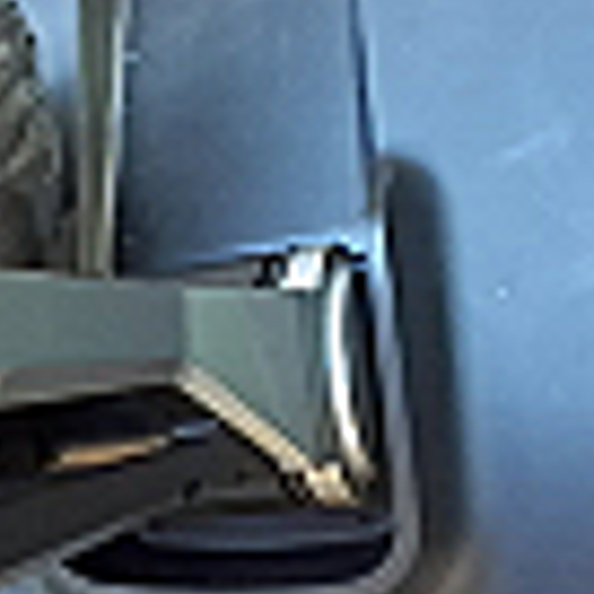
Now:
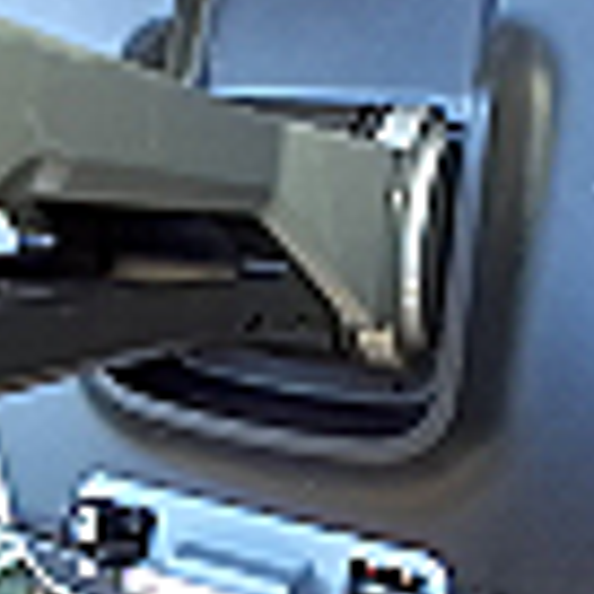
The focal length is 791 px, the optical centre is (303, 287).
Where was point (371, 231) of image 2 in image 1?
[293, 374]
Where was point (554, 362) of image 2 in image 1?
[504, 464]
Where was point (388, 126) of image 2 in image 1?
[292, 271]
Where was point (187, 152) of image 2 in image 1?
[92, 343]
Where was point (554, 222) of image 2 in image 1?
[471, 330]
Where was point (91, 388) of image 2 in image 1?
[53, 585]
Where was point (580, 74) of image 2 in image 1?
[462, 190]
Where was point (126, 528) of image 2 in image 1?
out of view
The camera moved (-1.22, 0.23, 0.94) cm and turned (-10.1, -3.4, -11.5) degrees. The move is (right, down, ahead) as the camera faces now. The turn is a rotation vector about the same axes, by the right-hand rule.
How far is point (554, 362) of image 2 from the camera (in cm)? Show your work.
In image 1: (504, 464)
Lens distortion: small
Corrected for the turn = (504, 464) rotated by (10.1, 3.4, 11.5) degrees = (523, 365)
Disparity in x = 523 - 554 = -31 px
Pixels from centre = 523 - 303 = 220 px
Depth = (focal length · move right - pixels from centre · move ahead) / disparity = (791 · (-1.22) - 220 · 0.94) / (-31) = (-965.02 - 206.8) / (-31) = -1171.82 / (-31) = 37.8 cm
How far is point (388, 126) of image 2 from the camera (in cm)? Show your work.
In image 1: (292, 271)
Lens distortion: small
Corrected for the turn = (292, 271) rotated by (10.1, 3.4, 11.5) degrees = (357, 133)
Disparity in x = 357 - 388 = -31 px
Pixels from centre = 357 - 303 = 54 px
Depth = (focal length · move right - pixels from centre · move ahead) / disparity = (791 · (-1.22) - 54 · 0.94) / (-31) = (-965.02 - 50.76) / (-31) = -1015.78 / (-31) = 32.8 cm
